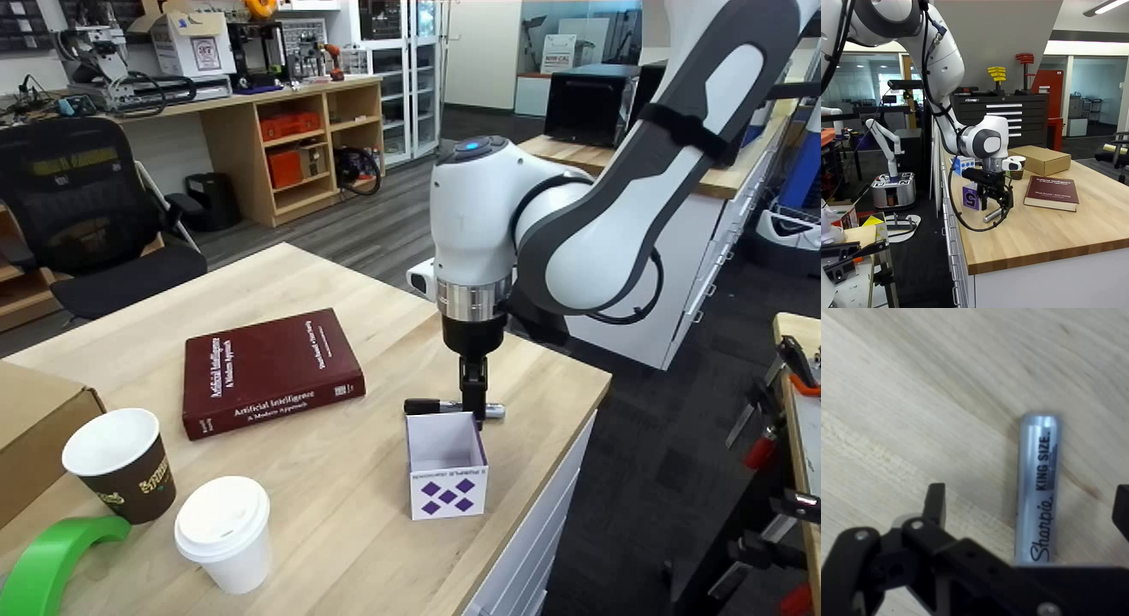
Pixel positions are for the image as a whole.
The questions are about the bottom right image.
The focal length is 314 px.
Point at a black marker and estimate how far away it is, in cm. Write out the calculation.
Position in the image: (1038, 492)
Edge pixels: (1017, 488), (1057, 489)
Apparent size = sqrt((1057 - 1017)**2 + (489 - 488)**2) = 40 px
Real size ~ 2.0 cm
Distance = focal length * real size / apparent size = 314 * 2.0 / 40 = 15.7 cm
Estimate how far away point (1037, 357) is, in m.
0.16
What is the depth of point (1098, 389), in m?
0.16
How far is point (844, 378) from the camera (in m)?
0.16
